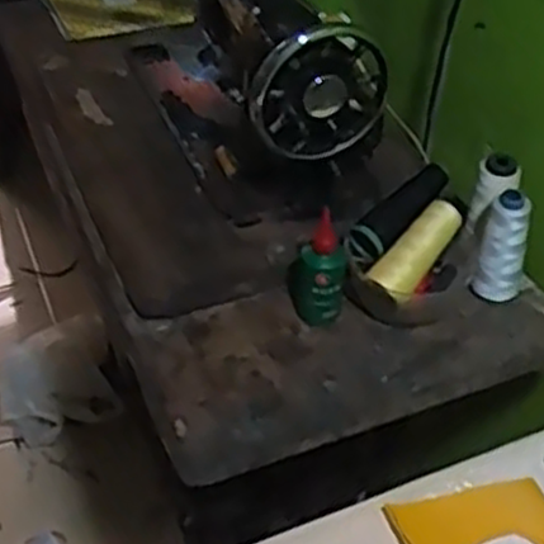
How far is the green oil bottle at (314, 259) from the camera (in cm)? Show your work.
Opposite edges: (326, 206), (311, 326)
Real size ≈ 10.8 cm
Apparent size = √((326 - 311)² + (326 - 206)²) = 121 px
Focal length ≈ 940 px
Depth = focal length · real size / apparent size = 940 · 10.8 / 121 = 83.9 cm
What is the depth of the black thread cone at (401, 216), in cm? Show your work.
Opposite edges: (351, 257), (441, 167)
Real size ≈ 12.1 cm
Apparent size = √((441 - 351)² + (257 - 167)²) = 127 px
Depth = focal length · real size / apparent size = 940 · 12.1 / 127 = 89.6 cm
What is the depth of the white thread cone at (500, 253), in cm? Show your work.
Opposite edges: (518, 190), (492, 302)
Real size ≈ 10.8 cm
Apparent size = √((518 - 492)² + (302 - 190)²) = 115 px
Depth = focal length · real size / apparent size = 940 · 10.8 / 115 = 88.3 cm
